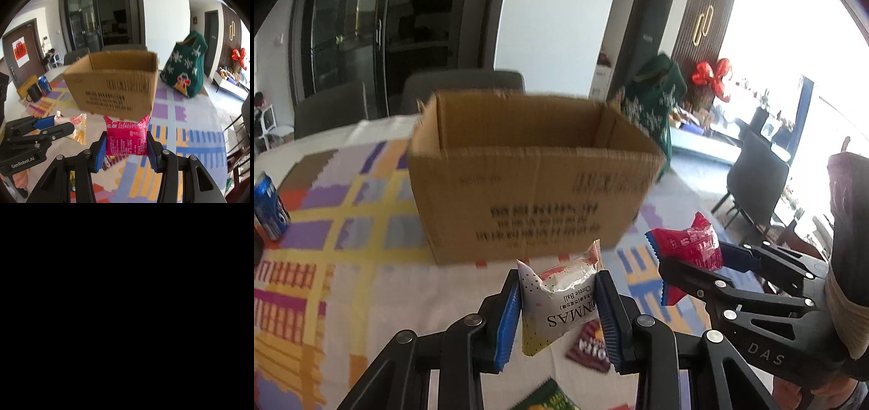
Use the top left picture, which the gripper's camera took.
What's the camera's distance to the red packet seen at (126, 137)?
I'd estimate 9.4 cm.

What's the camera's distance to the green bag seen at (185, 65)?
I'd estimate 25.4 cm.

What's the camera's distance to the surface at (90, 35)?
I'd estimate 125.3 cm.

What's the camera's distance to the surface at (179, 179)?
I'd estimate 14.3 cm.

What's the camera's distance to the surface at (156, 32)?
I'd estimate 92.3 cm.

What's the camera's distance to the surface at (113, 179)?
I'd estimate 16.1 cm.

